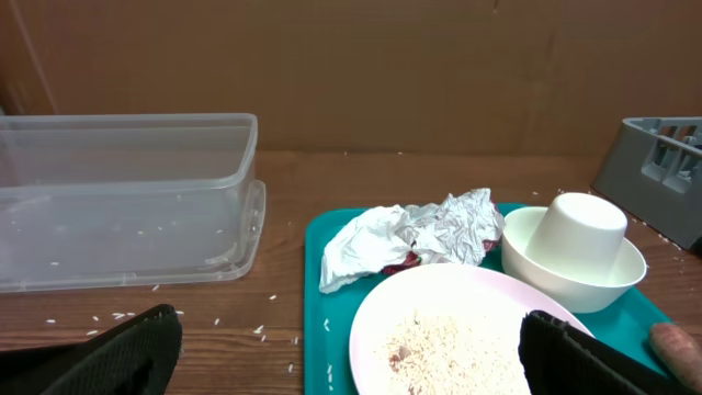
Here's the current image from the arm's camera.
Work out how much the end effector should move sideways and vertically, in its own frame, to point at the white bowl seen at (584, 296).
18.9 cm to the right, 12.7 cm down.
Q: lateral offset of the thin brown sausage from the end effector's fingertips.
24.1 cm to the right.
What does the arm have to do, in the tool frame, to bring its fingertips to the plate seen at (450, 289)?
8.7 cm to the right, 14.0 cm down, 17.9 cm forward.
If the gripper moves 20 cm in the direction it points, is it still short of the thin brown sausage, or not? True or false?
False.
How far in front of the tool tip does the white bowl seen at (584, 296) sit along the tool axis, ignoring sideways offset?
15.3 cm.
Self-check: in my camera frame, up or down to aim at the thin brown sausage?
Down.
